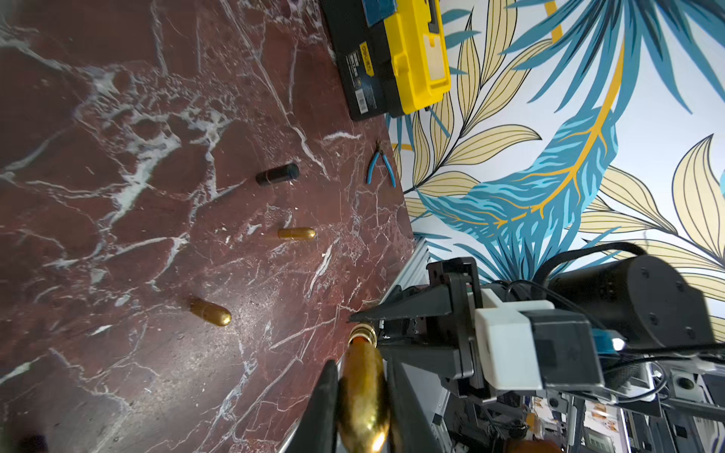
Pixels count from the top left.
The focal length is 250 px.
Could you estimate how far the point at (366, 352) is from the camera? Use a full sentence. The scene depth at the point at (366, 352) is 97 mm.
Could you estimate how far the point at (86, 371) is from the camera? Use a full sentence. The scene depth at the point at (86, 371) is 238 mm.
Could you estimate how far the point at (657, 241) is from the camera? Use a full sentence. The scene depth at the point at (657, 241) is 527 mm.
